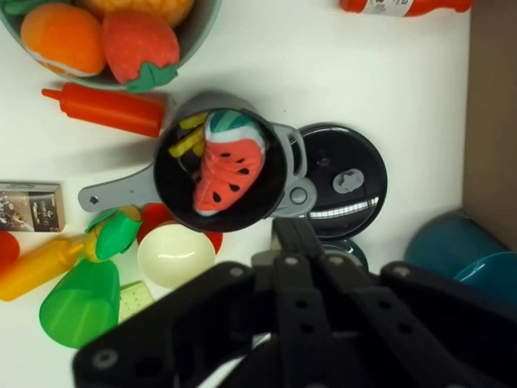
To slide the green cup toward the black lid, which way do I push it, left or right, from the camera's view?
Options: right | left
right

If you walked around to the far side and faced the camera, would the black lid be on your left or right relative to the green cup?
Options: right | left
left

